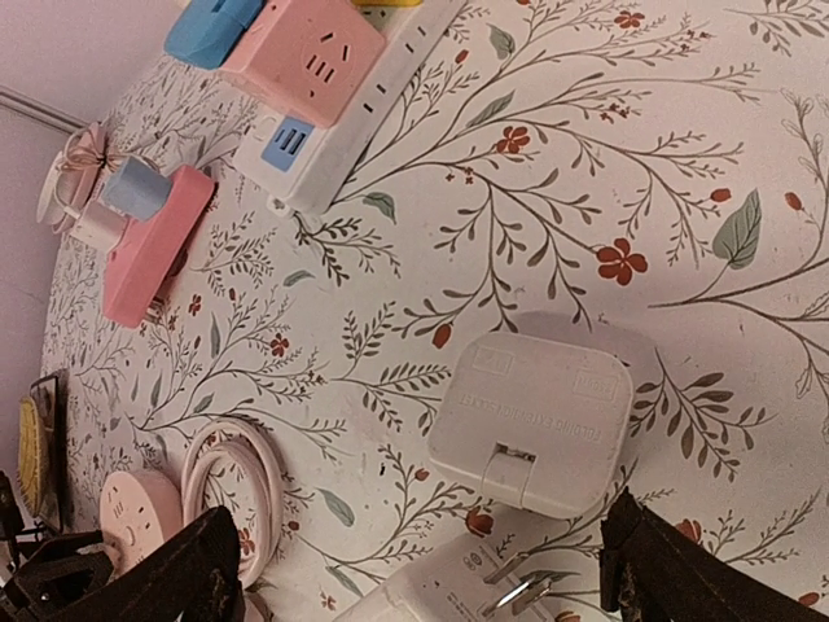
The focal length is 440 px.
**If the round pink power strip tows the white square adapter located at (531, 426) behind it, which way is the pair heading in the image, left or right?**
left

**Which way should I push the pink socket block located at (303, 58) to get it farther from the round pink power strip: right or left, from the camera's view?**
right

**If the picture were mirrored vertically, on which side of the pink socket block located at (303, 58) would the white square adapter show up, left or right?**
right

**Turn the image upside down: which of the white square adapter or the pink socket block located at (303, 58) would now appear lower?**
the pink socket block

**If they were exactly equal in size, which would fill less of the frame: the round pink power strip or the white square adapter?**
the round pink power strip

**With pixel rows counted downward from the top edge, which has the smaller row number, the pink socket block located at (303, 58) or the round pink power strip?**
the pink socket block

